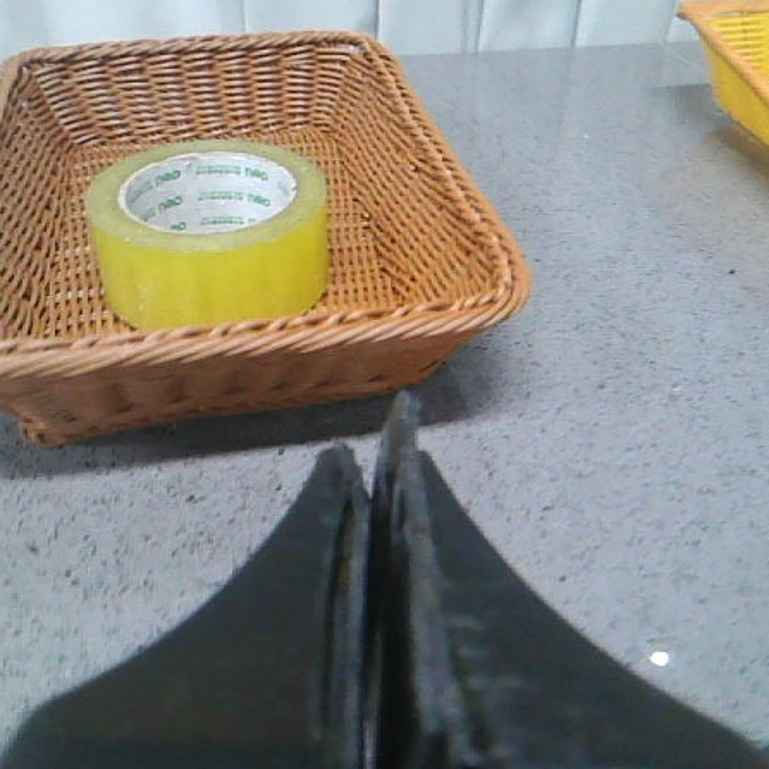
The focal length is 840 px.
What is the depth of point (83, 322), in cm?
40.0
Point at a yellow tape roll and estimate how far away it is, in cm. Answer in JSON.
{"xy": [188, 202], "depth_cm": 43.6}
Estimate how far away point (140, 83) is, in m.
0.559
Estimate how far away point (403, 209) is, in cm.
44.7
